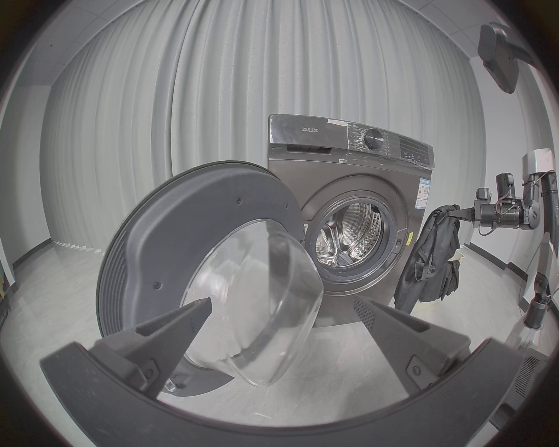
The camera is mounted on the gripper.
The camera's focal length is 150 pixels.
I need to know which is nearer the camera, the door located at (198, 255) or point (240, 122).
The door located at (198, 255)
